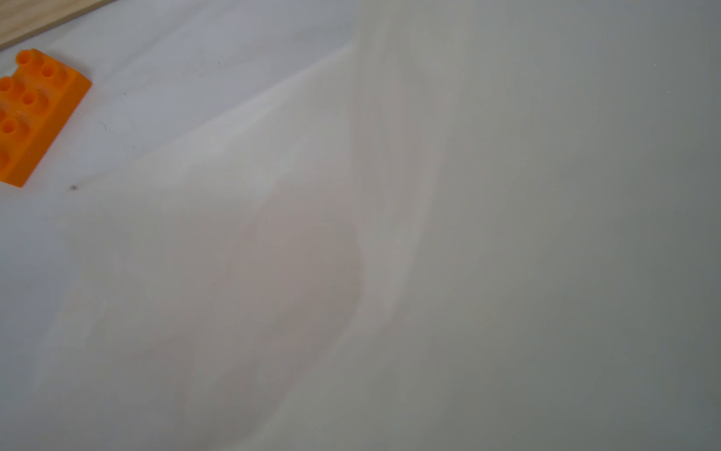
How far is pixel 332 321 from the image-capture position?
13.4 centimetres

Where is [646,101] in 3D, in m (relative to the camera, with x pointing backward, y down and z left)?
(-0.165, -0.059, -0.143)

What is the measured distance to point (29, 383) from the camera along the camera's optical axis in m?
0.121

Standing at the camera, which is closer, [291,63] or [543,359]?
[543,359]

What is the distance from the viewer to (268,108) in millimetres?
152

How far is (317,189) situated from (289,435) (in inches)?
4.05

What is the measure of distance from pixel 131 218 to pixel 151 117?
52 mm

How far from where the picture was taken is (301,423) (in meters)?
0.125

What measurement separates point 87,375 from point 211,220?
0.085 meters

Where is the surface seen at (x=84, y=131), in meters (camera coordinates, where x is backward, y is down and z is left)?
(-0.144, -0.047, 0.147)

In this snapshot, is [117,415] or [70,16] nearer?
[117,415]

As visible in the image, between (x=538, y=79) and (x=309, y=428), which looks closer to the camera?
(x=309, y=428)

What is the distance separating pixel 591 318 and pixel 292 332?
0.133 m

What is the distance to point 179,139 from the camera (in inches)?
5.77

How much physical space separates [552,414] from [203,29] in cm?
24.5

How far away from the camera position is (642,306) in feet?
0.473

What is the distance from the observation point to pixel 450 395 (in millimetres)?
131

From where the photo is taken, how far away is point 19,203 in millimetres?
135

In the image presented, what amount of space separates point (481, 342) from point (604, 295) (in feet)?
0.195

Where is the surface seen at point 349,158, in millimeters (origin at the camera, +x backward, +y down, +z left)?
(-150, -32, 6)

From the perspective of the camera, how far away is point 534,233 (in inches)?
5.83
